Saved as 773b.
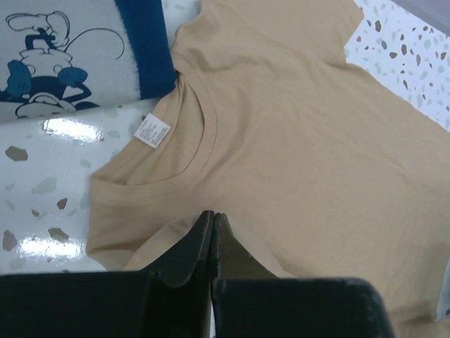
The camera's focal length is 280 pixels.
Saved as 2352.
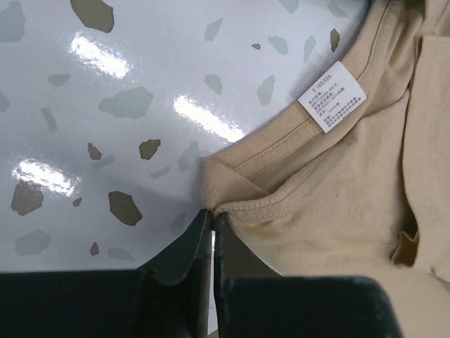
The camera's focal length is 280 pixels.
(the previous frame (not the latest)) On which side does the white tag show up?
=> left
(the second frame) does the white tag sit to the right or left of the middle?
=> right
